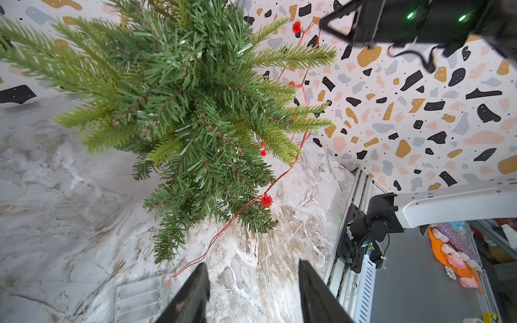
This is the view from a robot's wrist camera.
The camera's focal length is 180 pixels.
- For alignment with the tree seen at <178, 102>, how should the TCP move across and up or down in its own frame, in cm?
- Left: 6.9 cm / up: 6.3 cm
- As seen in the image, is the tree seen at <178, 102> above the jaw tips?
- Yes
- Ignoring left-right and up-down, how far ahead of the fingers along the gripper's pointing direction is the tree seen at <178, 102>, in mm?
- 109 mm
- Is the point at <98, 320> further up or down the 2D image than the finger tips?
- Down
